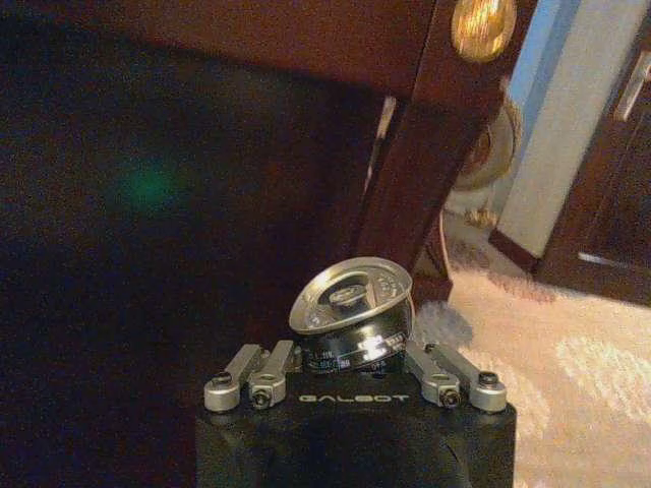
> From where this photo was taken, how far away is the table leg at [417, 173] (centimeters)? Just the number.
33.6
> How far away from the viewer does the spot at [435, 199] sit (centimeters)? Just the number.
35.5
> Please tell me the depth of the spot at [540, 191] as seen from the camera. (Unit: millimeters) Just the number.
1999
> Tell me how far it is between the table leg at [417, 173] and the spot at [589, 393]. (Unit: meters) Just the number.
1.160
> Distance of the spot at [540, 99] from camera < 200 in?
yep
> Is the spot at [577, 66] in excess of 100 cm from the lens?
yep
